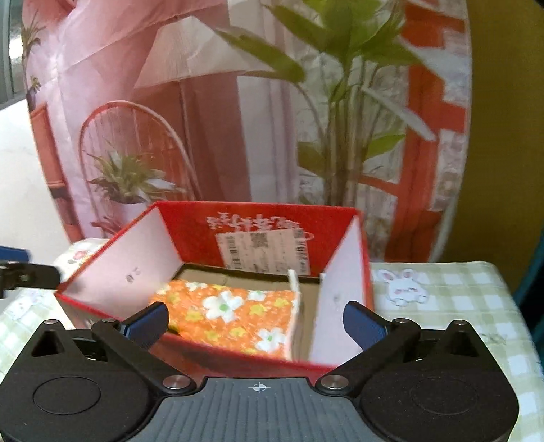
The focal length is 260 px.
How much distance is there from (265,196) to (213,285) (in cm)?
22.5

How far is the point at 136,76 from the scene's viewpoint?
446mm

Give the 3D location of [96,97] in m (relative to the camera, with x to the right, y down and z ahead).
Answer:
(-0.417, -0.312, 0.501)

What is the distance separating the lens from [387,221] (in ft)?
1.577

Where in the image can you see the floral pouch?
(229, 322)

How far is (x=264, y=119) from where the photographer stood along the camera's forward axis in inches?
17.74

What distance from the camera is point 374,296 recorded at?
365 millimetres

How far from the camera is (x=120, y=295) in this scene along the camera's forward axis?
30.1cm

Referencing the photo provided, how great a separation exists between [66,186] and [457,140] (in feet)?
3.468

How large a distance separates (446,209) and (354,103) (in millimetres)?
248

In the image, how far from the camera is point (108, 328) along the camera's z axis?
0.243ft

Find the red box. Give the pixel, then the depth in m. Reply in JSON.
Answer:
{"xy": [254, 224], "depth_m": 0.372}

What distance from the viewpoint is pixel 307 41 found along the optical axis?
1.183ft

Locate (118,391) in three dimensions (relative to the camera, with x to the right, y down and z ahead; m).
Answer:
(-0.034, 0.038, 0.044)

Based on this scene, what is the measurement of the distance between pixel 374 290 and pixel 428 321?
3.90 inches

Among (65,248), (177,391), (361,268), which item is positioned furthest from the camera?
(65,248)

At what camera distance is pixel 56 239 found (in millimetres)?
918

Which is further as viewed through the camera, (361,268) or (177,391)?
(361,268)

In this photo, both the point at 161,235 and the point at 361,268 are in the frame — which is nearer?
the point at 361,268
